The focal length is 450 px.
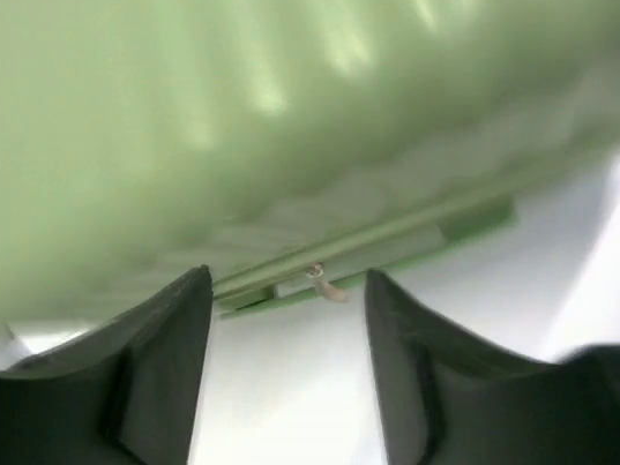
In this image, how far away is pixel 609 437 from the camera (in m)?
0.037

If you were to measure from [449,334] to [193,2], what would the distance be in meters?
0.168

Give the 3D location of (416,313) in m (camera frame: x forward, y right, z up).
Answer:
(0.104, 0.024, -0.018)

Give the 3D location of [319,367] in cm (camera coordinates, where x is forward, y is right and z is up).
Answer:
(41.2, 0.8, -12.2)

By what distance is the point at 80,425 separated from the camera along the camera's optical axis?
0.062 meters

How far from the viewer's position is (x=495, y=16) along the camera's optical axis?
14.5 centimetres

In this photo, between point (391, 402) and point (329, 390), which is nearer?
point (391, 402)

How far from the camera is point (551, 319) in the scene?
342 millimetres

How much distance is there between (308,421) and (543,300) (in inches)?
8.88

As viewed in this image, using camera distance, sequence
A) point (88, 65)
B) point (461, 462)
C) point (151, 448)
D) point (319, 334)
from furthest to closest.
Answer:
point (319, 334) → point (88, 65) → point (151, 448) → point (461, 462)

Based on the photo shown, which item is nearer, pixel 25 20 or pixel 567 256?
pixel 25 20

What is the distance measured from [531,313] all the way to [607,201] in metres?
0.101

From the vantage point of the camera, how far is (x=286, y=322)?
43.0cm

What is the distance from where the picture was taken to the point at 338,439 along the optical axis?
39.8cm

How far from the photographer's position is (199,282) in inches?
5.22

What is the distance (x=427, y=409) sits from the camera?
3.00 inches

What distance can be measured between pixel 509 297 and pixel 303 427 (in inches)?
8.44

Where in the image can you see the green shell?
(225, 88)
